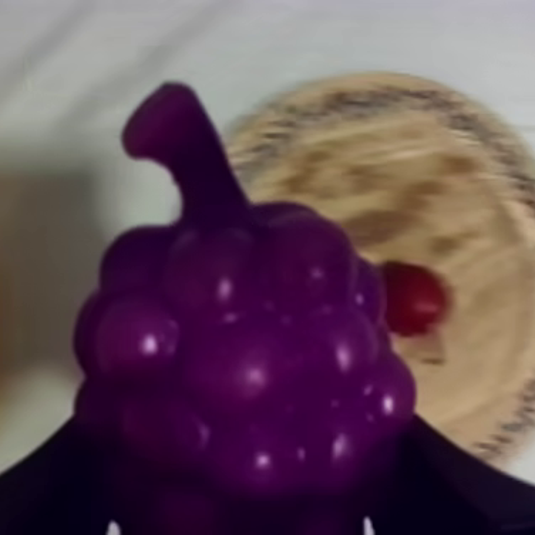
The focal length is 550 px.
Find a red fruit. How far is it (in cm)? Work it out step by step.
Pixel: (413, 299)
Endpoints: (413, 265), (421, 334)
Apparent span = √((421 - 413)² + (334 - 265)²) = 69 px
True span ≈ 5.1 cm
Distance from the camera = focal length · true span / apparent span = 550 · 5.1 / 69 = 40.7 cm
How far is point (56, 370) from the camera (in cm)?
38.4
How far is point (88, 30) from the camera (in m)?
0.393
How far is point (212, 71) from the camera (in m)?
0.399
